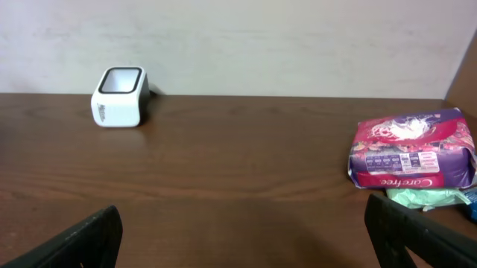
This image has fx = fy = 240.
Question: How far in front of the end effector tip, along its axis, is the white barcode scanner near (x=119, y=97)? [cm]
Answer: Close to 35.1 centimetres.

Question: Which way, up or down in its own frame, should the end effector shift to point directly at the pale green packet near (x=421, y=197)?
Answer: To aim directly at the pale green packet near (x=421, y=197), the end effector must shift, in its own frame, down.

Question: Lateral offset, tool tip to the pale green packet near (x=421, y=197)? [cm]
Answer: 22.9 centimetres right, approximately.

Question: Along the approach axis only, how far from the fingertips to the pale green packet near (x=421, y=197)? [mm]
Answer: 167 millimetres along the approach axis.

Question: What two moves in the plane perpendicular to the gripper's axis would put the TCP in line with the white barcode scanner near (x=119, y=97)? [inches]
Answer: The gripper should go 8.4 inches left and 2.0 inches down.

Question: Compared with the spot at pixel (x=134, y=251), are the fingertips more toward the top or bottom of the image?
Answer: The fingertips are closer to the top edge than the spot at pixel (x=134, y=251).

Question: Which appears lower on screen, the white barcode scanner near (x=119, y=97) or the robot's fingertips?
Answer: The robot's fingertips are lower in the 2D image.

